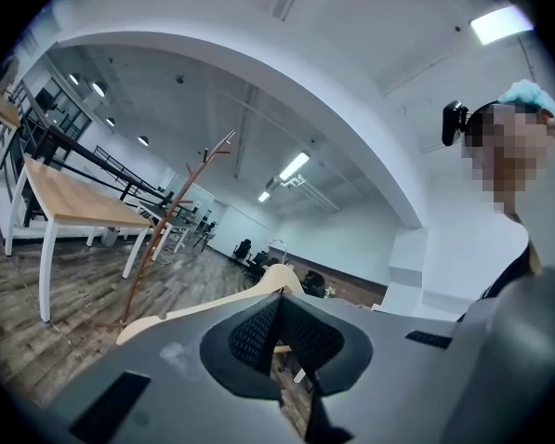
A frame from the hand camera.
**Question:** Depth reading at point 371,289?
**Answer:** Approximately 5.2 feet

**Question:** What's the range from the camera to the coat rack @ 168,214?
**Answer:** Approximately 2.2 feet

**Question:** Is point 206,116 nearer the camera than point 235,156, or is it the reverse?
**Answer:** Point 206,116

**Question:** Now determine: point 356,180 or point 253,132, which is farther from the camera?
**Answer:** Point 253,132

